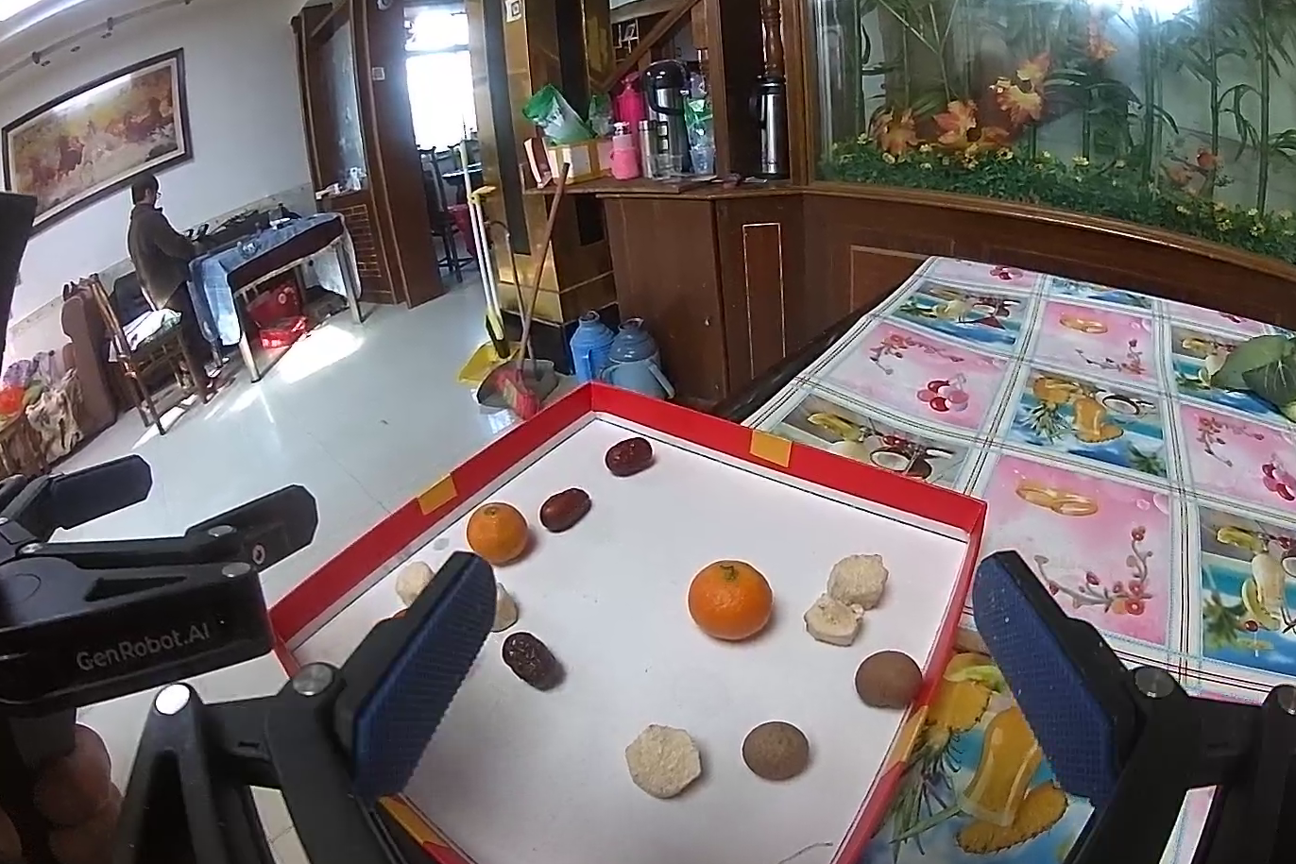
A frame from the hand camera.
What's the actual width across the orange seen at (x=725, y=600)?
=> 0.035 m
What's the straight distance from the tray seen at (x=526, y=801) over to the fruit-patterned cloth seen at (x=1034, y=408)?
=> 0.409 m
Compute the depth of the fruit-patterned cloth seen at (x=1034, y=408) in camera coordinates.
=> 0.400 m
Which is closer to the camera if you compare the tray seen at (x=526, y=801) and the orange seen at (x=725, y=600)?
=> the tray
